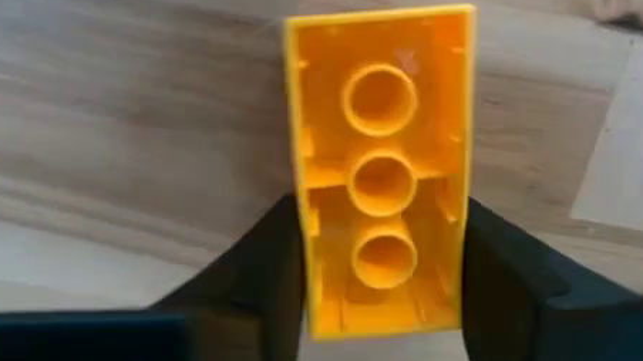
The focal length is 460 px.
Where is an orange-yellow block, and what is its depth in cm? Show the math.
Location: (380, 63)
Edge pixels: (378, 12), (402, 331)
Span in pixels = sqrt((402 - 378)^2 + (331 - 12)^2) = 320 px
Real span ≈ 6.2 cm
Depth = focal length * real span / span in pixels = 460 * 6.2 / 320 = 8.9 cm
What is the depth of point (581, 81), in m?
0.11
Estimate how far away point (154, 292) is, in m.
0.12
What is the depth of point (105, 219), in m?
0.12
